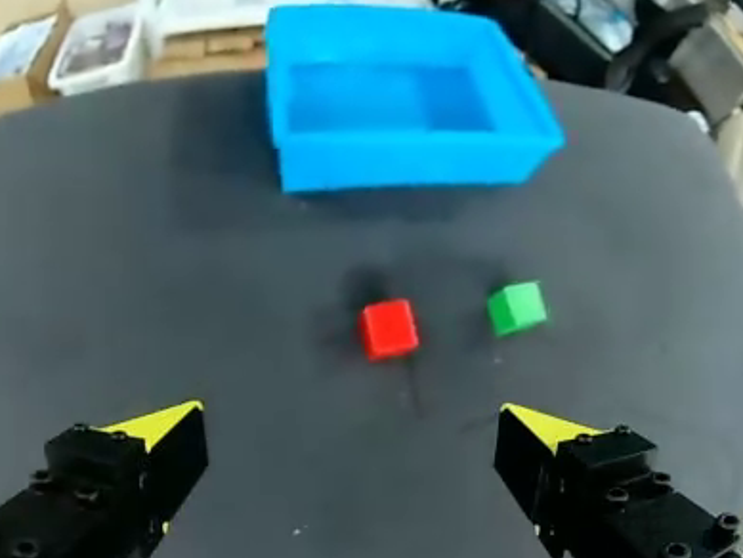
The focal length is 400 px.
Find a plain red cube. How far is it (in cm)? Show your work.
Pixel: (386, 323)
Edge pixels: (381, 302), (395, 355)
Span in pixels = √((395 - 381)² + (355 - 302)²) = 55 px
Real span ≈ 3.5 cm
Distance from the camera = focal length · real span / span in pixels = 400 · 3.5 / 55 = 25.5 cm
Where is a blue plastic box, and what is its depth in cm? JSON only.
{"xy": [382, 94], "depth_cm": 36.6}
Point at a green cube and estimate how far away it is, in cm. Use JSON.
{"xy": [514, 308], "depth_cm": 27.0}
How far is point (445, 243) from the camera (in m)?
0.314
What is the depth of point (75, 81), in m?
0.981
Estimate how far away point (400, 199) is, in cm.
32.3
